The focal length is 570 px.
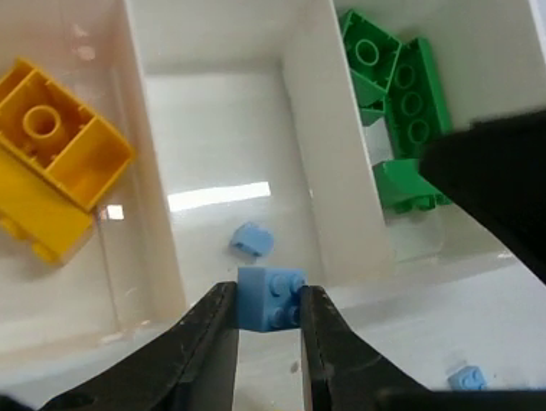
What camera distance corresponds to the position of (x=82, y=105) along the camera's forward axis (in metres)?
0.225

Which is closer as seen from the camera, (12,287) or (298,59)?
(12,287)

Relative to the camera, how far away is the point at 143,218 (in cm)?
26.5

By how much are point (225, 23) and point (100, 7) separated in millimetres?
56

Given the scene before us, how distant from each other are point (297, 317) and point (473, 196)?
56 millimetres

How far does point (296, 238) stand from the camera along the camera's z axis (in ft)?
0.946

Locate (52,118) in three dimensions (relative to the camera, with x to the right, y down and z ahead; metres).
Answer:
(-0.086, -0.034, 0.227)

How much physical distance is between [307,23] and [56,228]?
145 mm

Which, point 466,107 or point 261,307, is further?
point 466,107

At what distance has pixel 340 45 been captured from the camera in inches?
9.57

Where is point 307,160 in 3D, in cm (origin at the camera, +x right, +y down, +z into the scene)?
(1.8, -2.3, 29.3)

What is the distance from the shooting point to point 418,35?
307 millimetres

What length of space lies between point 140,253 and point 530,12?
208 millimetres

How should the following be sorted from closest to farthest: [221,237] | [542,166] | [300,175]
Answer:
[542,166] → [221,237] → [300,175]

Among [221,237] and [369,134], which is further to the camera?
[369,134]

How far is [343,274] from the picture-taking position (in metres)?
0.271

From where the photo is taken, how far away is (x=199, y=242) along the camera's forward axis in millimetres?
272

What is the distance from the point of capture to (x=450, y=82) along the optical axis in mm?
300

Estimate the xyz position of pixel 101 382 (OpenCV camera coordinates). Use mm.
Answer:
(-25, 26, 83)

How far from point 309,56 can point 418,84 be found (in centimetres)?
6.9

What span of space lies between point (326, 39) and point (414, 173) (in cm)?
7.8

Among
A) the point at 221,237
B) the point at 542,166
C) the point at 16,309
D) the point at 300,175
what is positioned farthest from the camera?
the point at 300,175

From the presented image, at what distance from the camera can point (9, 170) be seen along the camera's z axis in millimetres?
223
